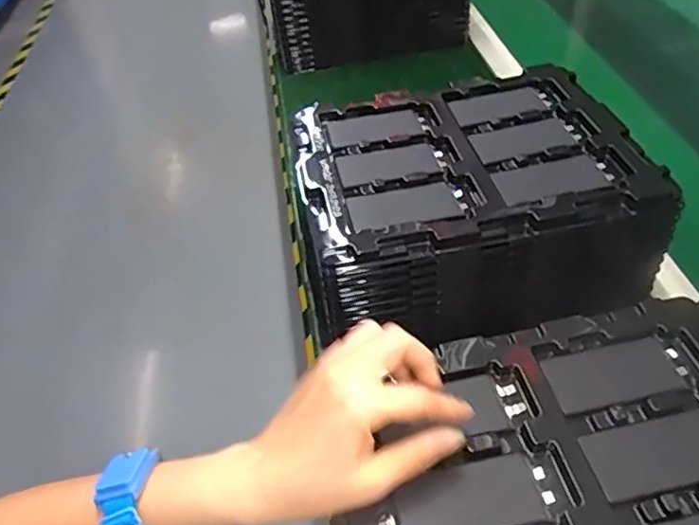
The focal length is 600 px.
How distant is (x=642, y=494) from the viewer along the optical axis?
34.6cm

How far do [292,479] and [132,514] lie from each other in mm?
95

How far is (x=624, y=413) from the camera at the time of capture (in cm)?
38.1

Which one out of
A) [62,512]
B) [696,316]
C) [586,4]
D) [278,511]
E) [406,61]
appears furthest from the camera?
[586,4]

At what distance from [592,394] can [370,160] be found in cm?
25.1

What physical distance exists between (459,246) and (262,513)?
225 mm

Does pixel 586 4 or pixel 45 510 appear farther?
pixel 586 4

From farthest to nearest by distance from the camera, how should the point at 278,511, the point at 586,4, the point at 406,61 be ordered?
the point at 586,4, the point at 406,61, the point at 278,511

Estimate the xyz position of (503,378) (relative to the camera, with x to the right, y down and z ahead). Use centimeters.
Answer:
(10.4, 7.9, 40.8)

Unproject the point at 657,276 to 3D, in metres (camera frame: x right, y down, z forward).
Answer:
(0.252, 0.011, 0.492)

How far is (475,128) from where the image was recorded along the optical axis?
0.536 meters

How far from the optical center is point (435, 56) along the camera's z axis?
895 millimetres

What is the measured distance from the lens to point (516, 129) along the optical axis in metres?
0.523

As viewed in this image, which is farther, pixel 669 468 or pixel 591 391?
pixel 591 391

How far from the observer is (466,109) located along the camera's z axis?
55.5cm

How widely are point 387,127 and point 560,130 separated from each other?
0.151 metres

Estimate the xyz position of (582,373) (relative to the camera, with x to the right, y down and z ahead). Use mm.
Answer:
(157, 75, 404)

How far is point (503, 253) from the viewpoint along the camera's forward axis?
1.474ft

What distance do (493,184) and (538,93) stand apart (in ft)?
0.474

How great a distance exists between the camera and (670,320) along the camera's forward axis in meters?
0.423

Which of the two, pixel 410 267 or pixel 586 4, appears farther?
pixel 586 4

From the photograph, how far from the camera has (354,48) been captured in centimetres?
87.8

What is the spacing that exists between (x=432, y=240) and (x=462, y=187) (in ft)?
0.234
